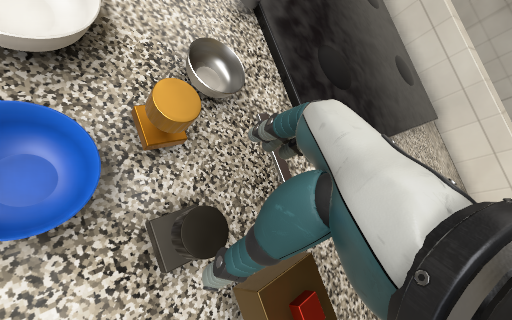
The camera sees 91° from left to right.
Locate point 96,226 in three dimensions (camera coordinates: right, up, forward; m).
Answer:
(-0.159, -0.066, 0.251)

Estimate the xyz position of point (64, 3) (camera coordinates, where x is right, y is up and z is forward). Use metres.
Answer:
(-0.217, 0.178, 0.287)

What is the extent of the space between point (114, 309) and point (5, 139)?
0.182 m

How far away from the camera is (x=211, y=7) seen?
444 millimetres

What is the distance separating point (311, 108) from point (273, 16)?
46.3cm

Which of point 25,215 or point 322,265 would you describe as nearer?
point 25,215

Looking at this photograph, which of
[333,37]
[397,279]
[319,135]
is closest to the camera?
[397,279]

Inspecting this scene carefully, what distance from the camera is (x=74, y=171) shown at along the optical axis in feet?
0.798

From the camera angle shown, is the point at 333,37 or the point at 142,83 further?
the point at 333,37

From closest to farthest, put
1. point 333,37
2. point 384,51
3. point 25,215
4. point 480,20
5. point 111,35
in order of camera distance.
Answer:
point 25,215 → point 111,35 → point 333,37 → point 384,51 → point 480,20

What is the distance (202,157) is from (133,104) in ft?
0.349

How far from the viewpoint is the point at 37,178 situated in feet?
0.758

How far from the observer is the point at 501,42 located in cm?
145.4

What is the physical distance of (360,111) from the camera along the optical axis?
60.3 cm

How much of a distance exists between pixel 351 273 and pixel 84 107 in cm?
31.0

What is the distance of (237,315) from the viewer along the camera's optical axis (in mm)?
305

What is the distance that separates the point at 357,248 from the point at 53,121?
266 mm

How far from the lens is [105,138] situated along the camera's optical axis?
0.281 m

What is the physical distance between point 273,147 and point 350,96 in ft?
1.471

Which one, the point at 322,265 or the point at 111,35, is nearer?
the point at 111,35

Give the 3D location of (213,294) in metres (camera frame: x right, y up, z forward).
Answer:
(-0.050, -0.158, 0.297)

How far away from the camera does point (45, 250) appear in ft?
0.737

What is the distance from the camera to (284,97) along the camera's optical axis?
19.10 inches
